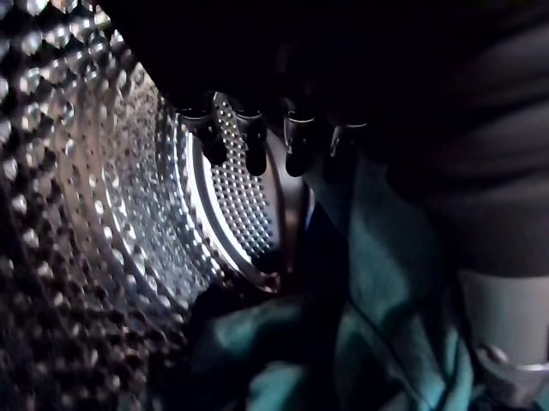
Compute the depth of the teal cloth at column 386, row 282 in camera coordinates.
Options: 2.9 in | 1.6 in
2.9 in
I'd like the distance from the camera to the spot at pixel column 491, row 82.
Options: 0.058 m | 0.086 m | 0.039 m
0.039 m
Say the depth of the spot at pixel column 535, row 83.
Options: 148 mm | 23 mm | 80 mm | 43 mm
43 mm
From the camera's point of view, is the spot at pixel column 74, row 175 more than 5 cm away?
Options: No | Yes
Yes
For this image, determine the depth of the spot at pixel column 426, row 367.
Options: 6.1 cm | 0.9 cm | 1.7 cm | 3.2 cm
6.1 cm
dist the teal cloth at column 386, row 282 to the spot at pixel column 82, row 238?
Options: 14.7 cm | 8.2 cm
8.2 cm
